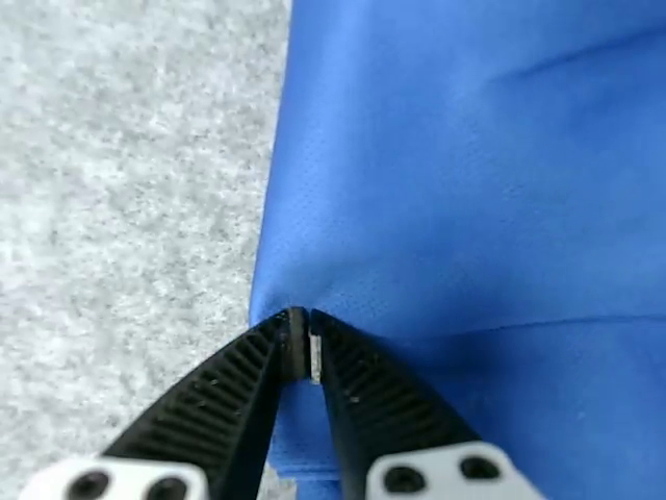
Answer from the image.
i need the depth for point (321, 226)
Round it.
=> 11 centimetres
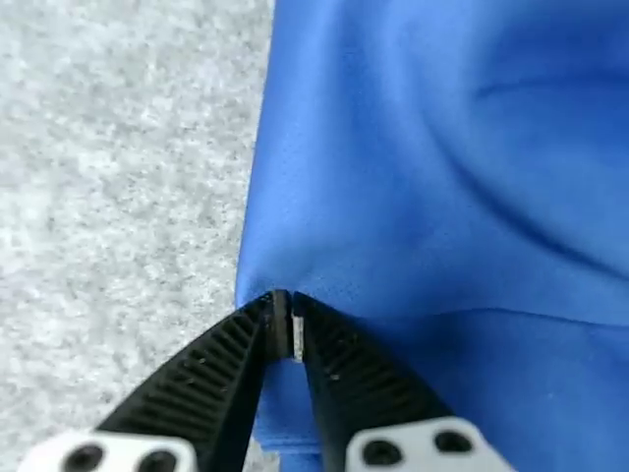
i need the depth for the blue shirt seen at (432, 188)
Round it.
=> 11 centimetres
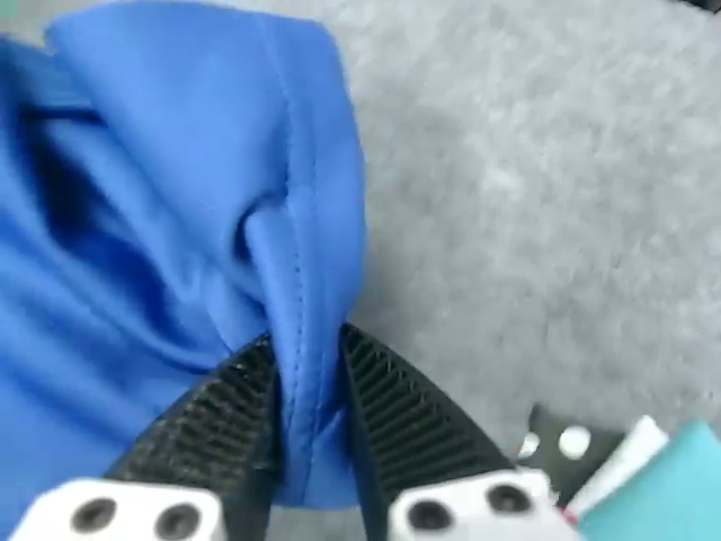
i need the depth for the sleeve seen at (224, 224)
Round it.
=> 12 centimetres
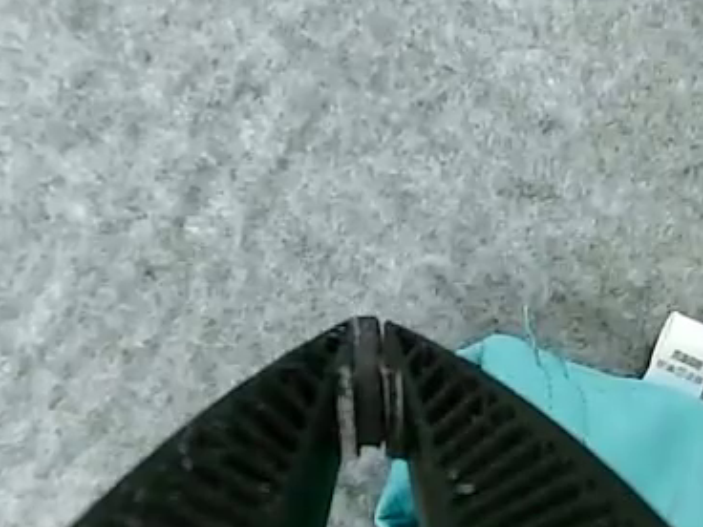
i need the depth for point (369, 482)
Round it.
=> 17 centimetres
